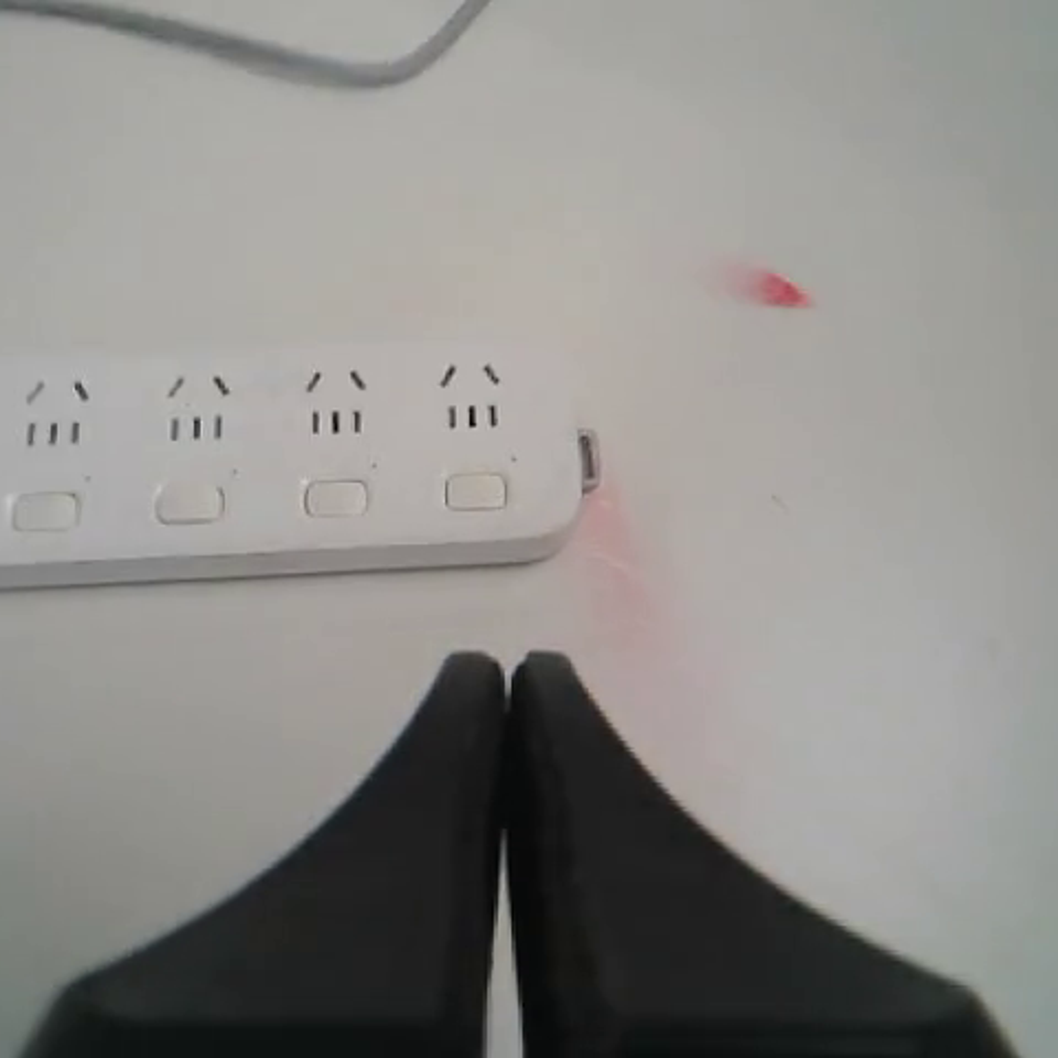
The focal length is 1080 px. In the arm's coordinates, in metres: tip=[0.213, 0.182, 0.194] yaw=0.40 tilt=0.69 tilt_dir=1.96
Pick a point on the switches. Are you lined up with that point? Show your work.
Switches: at (188, 503)
Going straight down, the gripper lands at: (475, 834)
Offset right in the picture ~ -0.087 m
Offset up in the picture ~ 0.092 m
Picture right, in the arm's axes = (cos(yaw), sin(yaw)) = (cos(0.40), sin(0.40)) = (0.921, 0.389)
Picture up, in the arm's axes = (-sin(yaw), cos(yaw)) = (-0.389, 0.921)
Move = offset right * picture right + offset up * picture up = -0.087 * (0.921, 0.389) + 0.092 * (-0.389, 0.921) = (-0.116, 0.051) m
New position = tip + move = (0.213, 0.182) + (-0.116, 0.051) = (0.097, 0.233) m
Length of the move = sqrt((-0.116)**2 + 0.051**2) = 0.127 m
Lined up (within 0.02 m)? 0.127 >= 0.02, so no
